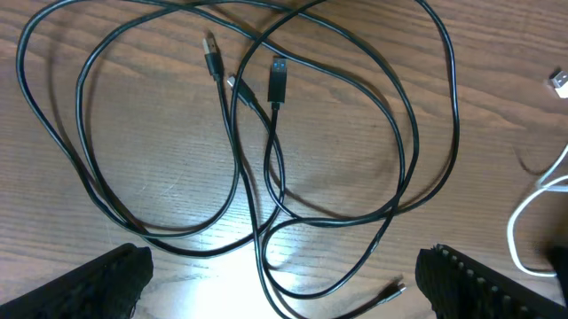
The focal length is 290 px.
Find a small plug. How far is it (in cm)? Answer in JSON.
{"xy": [214, 60], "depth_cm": 24.5}
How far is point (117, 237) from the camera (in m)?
0.270
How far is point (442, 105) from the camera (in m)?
0.280
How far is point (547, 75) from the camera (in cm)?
28.7
